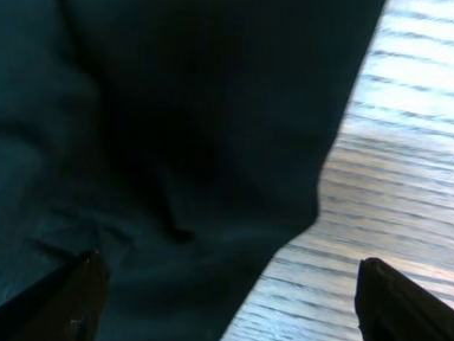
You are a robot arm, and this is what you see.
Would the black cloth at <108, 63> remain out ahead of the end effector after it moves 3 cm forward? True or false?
True.

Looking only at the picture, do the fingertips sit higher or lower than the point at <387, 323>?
Higher.

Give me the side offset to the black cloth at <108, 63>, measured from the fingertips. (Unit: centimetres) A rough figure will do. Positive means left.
5

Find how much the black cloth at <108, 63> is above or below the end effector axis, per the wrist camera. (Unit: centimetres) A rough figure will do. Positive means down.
-3

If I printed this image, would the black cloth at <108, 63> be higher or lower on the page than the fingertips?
Higher.

